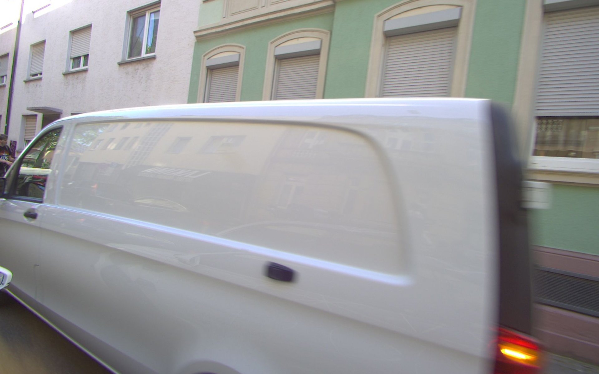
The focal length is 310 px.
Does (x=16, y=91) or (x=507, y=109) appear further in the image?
(x=16, y=91)

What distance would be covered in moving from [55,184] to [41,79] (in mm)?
13100

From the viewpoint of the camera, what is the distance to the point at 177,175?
1.30 meters

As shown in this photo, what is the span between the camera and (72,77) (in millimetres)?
10273

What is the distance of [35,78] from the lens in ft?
40.5

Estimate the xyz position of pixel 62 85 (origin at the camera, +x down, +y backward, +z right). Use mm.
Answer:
(-3666, -10640, -8232)

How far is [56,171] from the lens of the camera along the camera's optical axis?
2.21 meters

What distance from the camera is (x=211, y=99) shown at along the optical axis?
1.29 m

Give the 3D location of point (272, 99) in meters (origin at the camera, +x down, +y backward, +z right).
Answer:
(-0.37, -1.25, -0.12)

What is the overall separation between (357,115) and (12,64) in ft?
60.7

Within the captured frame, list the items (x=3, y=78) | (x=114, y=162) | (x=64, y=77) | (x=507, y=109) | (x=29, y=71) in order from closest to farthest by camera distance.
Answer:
(x=507, y=109), (x=114, y=162), (x=64, y=77), (x=29, y=71), (x=3, y=78)

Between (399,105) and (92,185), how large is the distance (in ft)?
6.04

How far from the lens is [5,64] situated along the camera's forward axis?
14.3 m

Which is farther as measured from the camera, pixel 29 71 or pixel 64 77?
pixel 29 71

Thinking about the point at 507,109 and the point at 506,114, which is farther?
the point at 506,114

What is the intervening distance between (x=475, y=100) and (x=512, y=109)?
12cm

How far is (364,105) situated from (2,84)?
19901 millimetres

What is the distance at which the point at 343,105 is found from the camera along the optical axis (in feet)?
4.34

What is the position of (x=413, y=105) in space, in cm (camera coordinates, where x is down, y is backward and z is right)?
(-32, -116, 42)

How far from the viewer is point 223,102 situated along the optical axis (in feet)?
4.73

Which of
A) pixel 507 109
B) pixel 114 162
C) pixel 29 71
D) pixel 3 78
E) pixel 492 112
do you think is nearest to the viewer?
pixel 507 109

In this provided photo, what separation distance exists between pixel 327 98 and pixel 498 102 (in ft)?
1.89

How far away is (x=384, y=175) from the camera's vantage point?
3.45 feet
